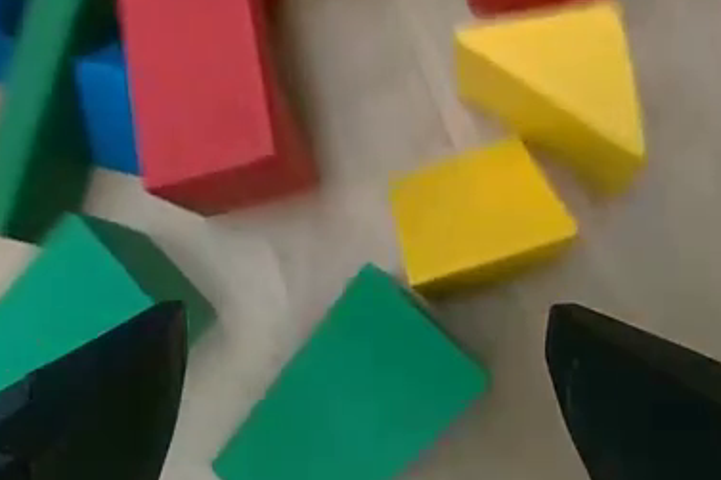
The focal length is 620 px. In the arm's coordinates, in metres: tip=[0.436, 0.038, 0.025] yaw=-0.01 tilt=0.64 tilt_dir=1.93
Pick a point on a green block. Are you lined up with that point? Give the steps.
Green block: pixel (350, 406)
Going straight down, the gripper lands at: (379, 339)
Error right in the picture ≈ -0.006 m
Error up in the picture ≈ -0.012 m
Picture right, in the arm's axes = (cos(yaw), sin(yaw)) = (cos(-0.01), sin(-0.01)) = (1.000, -0.010)
Picture up, in the arm's axes = (-sin(yaw), cos(yaw)) = (0.010, 1.000)
Move = error right · picture right + error up · picture up = -0.006 · (1.000, -0.010) + (-0.012) · (0.010, 1.000) = (-0.006, -0.012) m
Target = tip + move = (0.436, 0.038) + (-0.006, -0.012) = (0.430, 0.026) m
Length of the move = √((-0.006)² + (-0.012)²) = 0.013 m
Lined up (within 0.02 m)? 0.013 < 0.02, so yes
